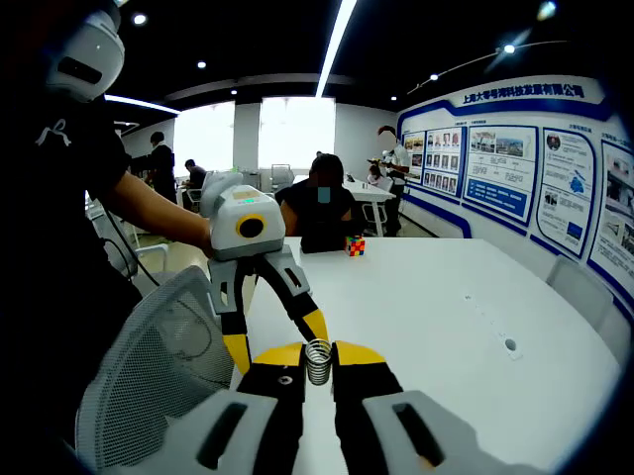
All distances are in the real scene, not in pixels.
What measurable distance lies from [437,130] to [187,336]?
3.90 metres

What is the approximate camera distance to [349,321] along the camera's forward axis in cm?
42.5

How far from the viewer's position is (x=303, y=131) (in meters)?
4.20

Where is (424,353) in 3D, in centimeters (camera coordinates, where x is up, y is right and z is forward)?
(-21.0, 20.0, 32.9)

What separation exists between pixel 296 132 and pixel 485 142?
12.392ft

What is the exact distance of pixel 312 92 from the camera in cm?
378.3

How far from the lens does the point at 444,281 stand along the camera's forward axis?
57.1cm

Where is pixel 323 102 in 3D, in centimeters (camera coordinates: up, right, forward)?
(325.2, 6.8, 397.1)

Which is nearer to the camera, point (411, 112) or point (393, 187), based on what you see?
point (393, 187)

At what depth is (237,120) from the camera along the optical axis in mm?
3963

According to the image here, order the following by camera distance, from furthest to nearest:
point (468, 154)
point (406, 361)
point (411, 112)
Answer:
point (411, 112), point (468, 154), point (406, 361)

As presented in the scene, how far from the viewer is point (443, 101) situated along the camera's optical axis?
237.8 centimetres

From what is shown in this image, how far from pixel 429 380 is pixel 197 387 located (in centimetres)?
39.4

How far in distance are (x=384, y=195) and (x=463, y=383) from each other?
7.086 ft

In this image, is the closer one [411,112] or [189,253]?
[189,253]

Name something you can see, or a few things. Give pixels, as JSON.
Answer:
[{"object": "held spring", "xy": [318, 360]}]

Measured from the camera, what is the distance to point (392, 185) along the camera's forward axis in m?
2.49

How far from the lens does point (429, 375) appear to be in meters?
0.28
